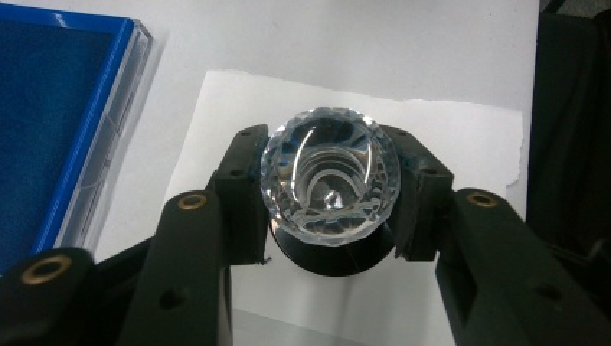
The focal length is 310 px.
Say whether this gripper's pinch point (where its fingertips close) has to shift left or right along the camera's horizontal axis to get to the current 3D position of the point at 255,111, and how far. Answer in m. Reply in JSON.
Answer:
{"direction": "left", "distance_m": 0.029}

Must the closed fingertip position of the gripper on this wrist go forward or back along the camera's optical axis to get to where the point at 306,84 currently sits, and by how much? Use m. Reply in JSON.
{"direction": "forward", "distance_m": 0.043}

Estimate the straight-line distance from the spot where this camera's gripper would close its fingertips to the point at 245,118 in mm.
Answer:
58

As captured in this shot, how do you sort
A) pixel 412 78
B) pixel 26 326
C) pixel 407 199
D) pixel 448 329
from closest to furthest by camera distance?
pixel 26 326 < pixel 407 199 < pixel 448 329 < pixel 412 78

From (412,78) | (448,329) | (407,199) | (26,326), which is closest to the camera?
(26,326)

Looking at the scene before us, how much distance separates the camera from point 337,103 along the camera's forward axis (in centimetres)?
14.7

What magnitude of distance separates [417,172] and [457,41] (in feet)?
0.330

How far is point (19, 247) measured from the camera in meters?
0.130

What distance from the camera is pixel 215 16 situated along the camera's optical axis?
166 millimetres

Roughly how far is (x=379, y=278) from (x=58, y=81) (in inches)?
6.82

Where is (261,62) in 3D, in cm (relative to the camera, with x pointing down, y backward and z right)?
(-5.5, -15.6, -2.2)

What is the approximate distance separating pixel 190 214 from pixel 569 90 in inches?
9.78

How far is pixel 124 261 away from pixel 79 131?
99 mm

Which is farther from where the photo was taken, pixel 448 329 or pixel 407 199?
pixel 448 329

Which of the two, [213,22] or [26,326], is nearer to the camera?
[26,326]

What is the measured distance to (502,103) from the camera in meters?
0.139

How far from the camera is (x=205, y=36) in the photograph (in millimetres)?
164

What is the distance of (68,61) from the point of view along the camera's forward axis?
0.151m

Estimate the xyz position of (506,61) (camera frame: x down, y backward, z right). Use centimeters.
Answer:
(-5.2, -14.3, 9.2)

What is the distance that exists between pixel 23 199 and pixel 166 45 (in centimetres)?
9.8

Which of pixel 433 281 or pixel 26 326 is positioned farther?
pixel 433 281

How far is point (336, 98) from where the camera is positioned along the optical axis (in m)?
0.147

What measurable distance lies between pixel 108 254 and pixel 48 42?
0.361 feet

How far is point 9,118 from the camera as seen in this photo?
0.478 ft

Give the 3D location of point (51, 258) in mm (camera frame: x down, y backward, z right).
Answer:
(17, -60, -49)

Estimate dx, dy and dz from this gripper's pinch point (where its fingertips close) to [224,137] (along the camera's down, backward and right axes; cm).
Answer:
(-1.2, -4.1, -4.4)

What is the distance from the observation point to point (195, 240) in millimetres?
65
